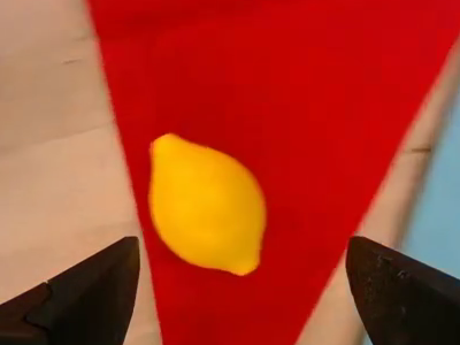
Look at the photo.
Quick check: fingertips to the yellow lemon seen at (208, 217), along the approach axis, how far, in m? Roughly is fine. Close to 0.03 m.
